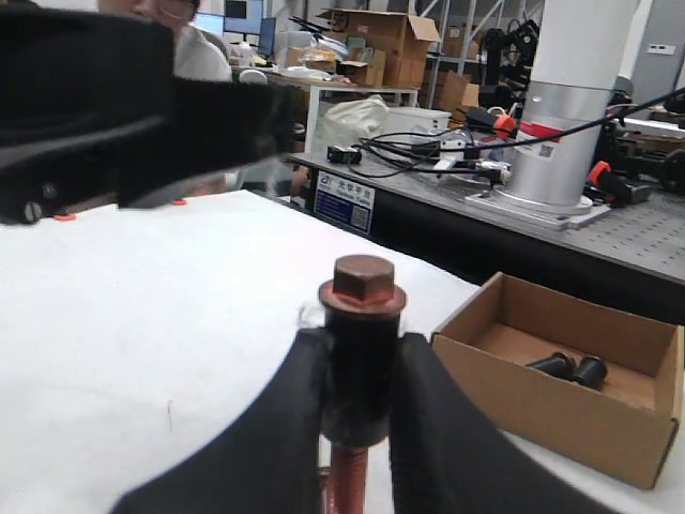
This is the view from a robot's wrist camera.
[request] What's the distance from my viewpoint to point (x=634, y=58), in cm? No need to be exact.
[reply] 349
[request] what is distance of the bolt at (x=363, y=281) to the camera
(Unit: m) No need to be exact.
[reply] 0.11
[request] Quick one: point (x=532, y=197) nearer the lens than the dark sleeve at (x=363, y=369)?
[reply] nope
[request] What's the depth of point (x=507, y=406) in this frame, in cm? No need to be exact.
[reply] 33
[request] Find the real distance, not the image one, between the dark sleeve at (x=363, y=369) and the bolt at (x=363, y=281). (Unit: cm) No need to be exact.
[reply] 2
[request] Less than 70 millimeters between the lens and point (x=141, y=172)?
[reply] nope
